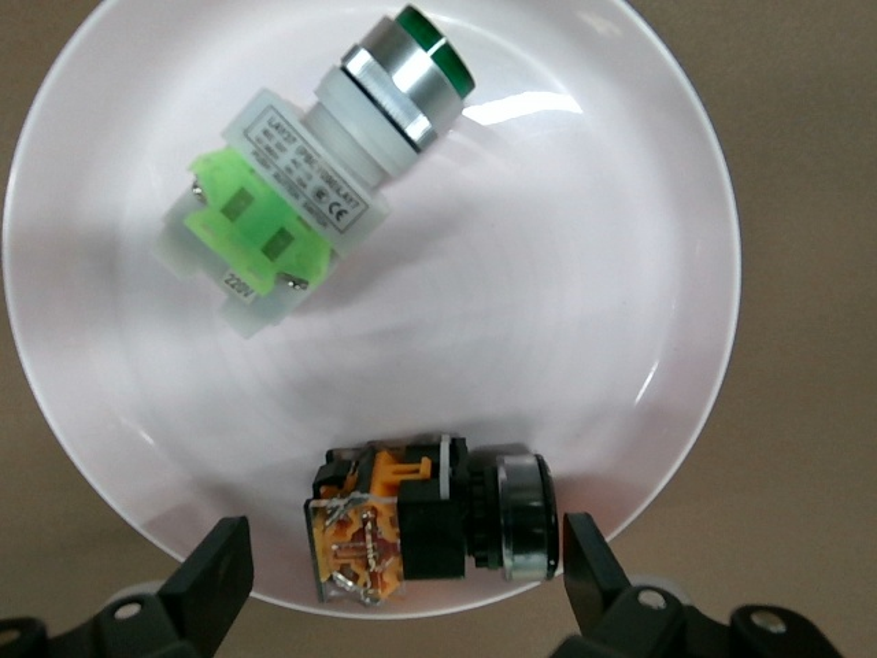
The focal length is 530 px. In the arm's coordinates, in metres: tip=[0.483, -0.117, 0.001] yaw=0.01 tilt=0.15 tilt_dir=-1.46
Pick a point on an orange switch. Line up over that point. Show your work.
Orange switch: at (433, 520)
Going straight down, the gripper lands at: (406, 524)
Error right in the picture ≈ 0.008 m
Error up in the picture ≈ 0.016 m
Picture right, in the arm's axes = (cos(yaw), sin(yaw)) = (cos(0.01), sin(0.01)) = (1.000, 0.010)
Picture up, in the arm's axes = (-sin(yaw), cos(yaw)) = (-0.010, 1.000)
Move = error right · picture right + error up · picture up = 0.008 · (1.000, 0.010) + 0.016 · (-0.010, 1.000) = (0.008, 0.016) m
Target = tip + move = (0.483, -0.117) + (0.008, 0.016) = (0.491, -0.101) m
Length of the move = √(0.008² + 0.016²) = 0.018 m
Lined up before the move (within 0.02 m)? 0.018 < 0.02, so yes
